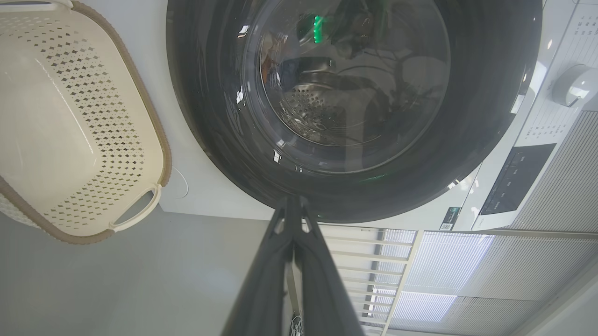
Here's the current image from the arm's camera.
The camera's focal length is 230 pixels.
How far is point (160, 81) from me, looking through this camera?
=> 0.328 metres or so.
What depth would a depth sensor at the camera report for point (67, 229)?
=> It's about 0.289 metres away.
In the actual world, point (67, 229) is how far from point (404, 195)?
=> Around 0.479 metres.
For this image, determine the depth of point (199, 126).
=> The depth is 0.321 metres.
Identify whichever of point (418, 213) and point (404, 195) lies farther from the camera.
=> It would be point (418, 213).
distance point (47, 152) and point (418, 213)
=> About 0.612 metres apart.
Work out how far point (47, 152) is from the camera's viewpoint.
=> The depth is 0.321 metres.
Estimate the distance that separates point (464, 194) and point (160, 81).
=> The distance is about 0.512 metres.
